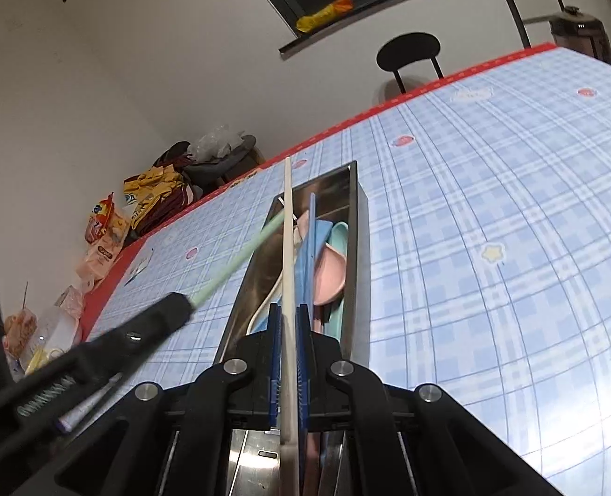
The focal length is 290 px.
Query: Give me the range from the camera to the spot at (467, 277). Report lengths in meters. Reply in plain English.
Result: In this image, the depth of the spot at (467, 277) is roughly 0.159 meters.
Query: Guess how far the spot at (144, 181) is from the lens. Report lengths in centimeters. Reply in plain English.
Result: From the viewpoint of this photo, the spot at (144, 181) is 100.5 centimeters away.
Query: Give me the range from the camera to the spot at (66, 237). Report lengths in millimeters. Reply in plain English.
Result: The estimated depth of the spot at (66, 237) from the camera is 737 millimeters.
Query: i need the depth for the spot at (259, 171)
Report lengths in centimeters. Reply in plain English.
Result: Relative to the camera, the spot at (259, 171) sits at a depth of 53.9 centimeters.
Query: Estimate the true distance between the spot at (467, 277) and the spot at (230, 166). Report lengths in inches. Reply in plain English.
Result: The spot at (230, 166) lies at a distance from the spot at (467, 277) of about 40.9 inches.
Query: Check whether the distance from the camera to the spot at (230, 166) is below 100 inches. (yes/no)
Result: yes
